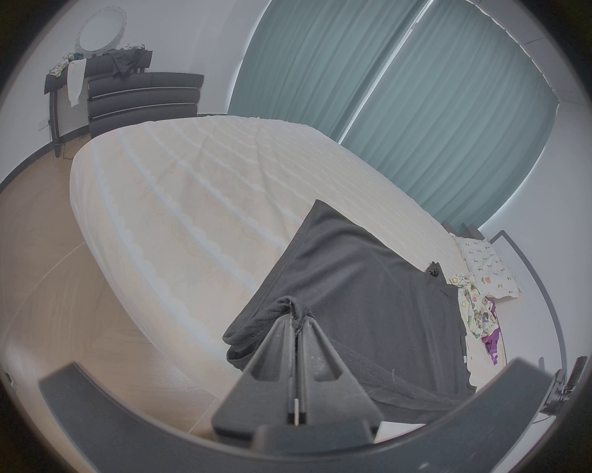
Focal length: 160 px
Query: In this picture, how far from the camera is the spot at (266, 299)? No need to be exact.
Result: 0.17 metres
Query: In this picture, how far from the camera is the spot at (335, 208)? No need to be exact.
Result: 0.39 metres
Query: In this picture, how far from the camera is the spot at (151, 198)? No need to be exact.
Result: 0.19 metres
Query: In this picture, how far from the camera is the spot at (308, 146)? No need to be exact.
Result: 0.69 metres
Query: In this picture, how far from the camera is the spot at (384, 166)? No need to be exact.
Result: 1.38 metres
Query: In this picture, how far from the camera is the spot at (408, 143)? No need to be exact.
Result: 1.17 metres
